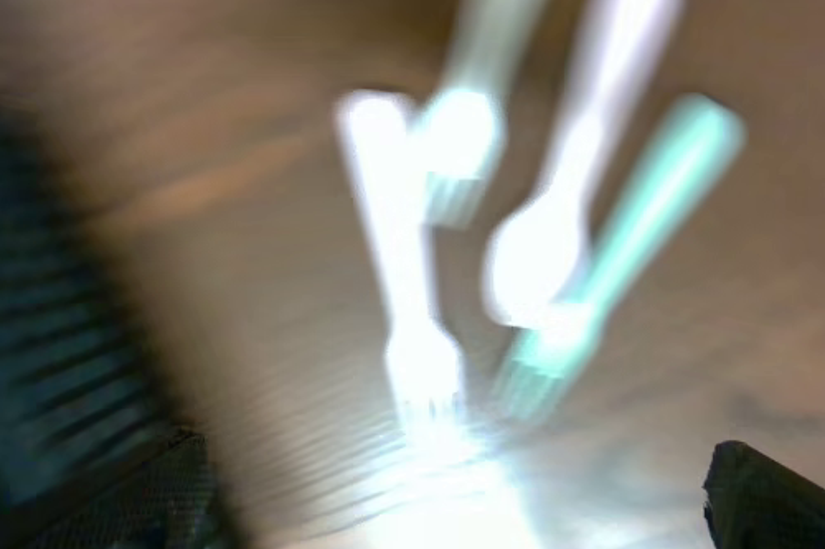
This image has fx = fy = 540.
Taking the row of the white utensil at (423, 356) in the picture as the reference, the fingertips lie below it.
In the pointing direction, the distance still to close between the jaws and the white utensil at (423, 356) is 0.139 meters.
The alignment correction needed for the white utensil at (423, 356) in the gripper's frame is 0.015 meters left and 0.063 meters down.
